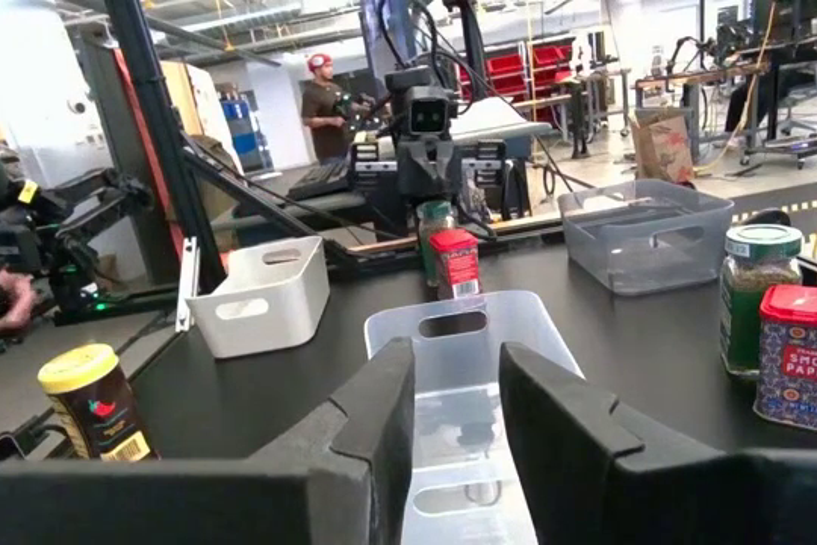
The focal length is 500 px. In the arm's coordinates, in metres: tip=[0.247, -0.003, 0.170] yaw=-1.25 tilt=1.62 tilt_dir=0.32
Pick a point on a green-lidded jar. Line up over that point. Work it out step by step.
Green-lidded jar: pixel (763, 247)
Going straight down, the gripper lands: below the picture
Gap right in the picture ≈ 0.222 m
Gap up in the picture ≈ 0.232 m
Picture right, in the arm's axes = (cos(yaw), sin(yaw)) = (cos(-1.25), sin(-1.25)) = (0.315, -0.949)
Picture up, in the arm's axes = (-sin(yaw), cos(yaw)) = (0.949, 0.315)
Move = gap right × picture right + gap up × picture up = 0.222 × (0.315, -0.949) + 0.232 × (0.949, 0.315) = (0.290, -0.138) m
Goal = tip + move = (0.247, -0.003) + (0.290, -0.138) = (0.537, -0.141) m
Distance to move = √(0.290² + (-0.138)²) = 0.321 m
Lined up to begin with (within 0.02 m)? 0.321 ≥ 0.02, so no
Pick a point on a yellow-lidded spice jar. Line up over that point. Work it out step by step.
Yellow-lidded spice jar: pixel (83, 383)
Going straight down, the gripper lands: below the picture
Gap right in the picture ≈ -0.260 m
Gap up in the picture ≈ 0.204 m
Picture right, in the arm's axes = (cos(yaw), sin(yaw)) = (cos(-1.25), sin(-1.25)) = (0.315, -0.949)
Picture up, in the arm's axes = (-sin(yaw), cos(yaw)) = (0.949, 0.315)
Move = gap right × picture right + gap up × picture up = -0.260 × (0.315, -0.949) + 0.204 × (0.949, 0.315) = (0.112, 0.311) m
Goal = tip + move = (0.247, -0.003) + (0.112, 0.311) = (0.359, 0.308) m
Distance to move = √(0.112² + 0.311²) = 0.331 m
Lined up to begin with (within 0.02 m)? 0.331 ≥ 0.02, so no
